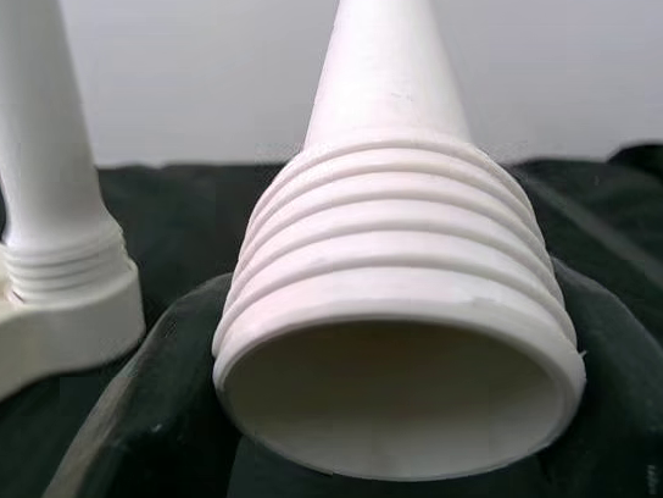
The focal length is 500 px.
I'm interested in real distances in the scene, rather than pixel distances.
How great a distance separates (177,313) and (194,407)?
1.7cm

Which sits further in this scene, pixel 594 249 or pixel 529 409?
pixel 594 249

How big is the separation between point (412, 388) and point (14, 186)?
7.55 inches

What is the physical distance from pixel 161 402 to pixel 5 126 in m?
0.179

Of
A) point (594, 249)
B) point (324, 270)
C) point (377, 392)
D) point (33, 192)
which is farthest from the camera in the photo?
point (594, 249)

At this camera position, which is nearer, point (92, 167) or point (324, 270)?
point (324, 270)

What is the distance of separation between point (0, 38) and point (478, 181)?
19.2 cm

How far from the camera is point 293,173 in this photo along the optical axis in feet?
0.226

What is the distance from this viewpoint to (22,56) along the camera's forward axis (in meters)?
0.182

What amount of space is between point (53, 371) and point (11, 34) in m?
0.136

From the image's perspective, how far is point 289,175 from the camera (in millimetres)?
69

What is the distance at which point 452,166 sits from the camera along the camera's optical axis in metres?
0.063

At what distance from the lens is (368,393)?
0.075 metres

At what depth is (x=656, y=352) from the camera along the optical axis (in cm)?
6.1

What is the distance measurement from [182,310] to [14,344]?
0.548 ft

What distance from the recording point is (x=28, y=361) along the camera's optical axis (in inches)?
8.02

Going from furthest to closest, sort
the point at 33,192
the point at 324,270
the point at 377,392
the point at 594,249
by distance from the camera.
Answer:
the point at 594,249, the point at 33,192, the point at 377,392, the point at 324,270

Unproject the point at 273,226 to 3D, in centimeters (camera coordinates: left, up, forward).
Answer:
(0.8, 0.3, 6.4)

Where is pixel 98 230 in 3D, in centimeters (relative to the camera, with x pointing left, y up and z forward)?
(9.6, 0.8, 20.1)

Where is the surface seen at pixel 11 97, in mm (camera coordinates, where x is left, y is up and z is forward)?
(122, 58, 184)

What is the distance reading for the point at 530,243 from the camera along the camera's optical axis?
0.065 m

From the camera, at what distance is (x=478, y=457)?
6.9cm

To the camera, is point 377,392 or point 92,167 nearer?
point 377,392
